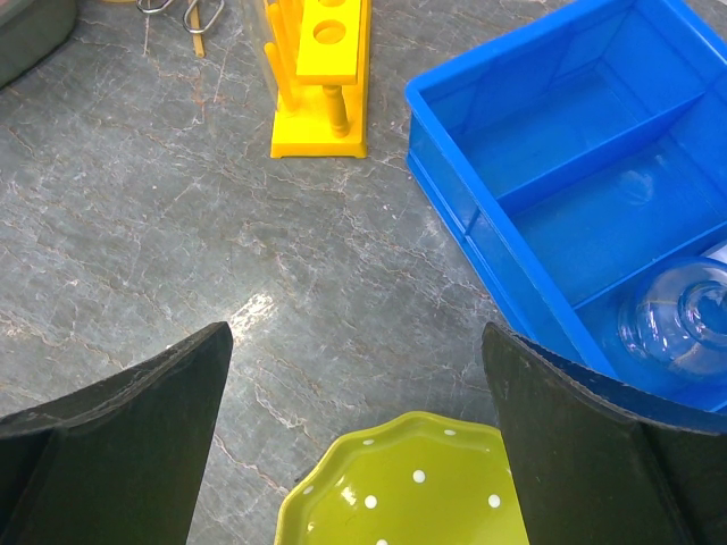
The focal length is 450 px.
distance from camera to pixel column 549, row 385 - 9.7 centimetres.
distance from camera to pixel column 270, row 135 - 37.5 centimetres.
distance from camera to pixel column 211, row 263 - 34.4 centimetres.
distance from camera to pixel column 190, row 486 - 11.4 centimetres.
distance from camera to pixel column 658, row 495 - 6.3 centimetres.
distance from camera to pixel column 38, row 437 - 6.2 centimetres.
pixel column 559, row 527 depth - 9.4 centimetres.
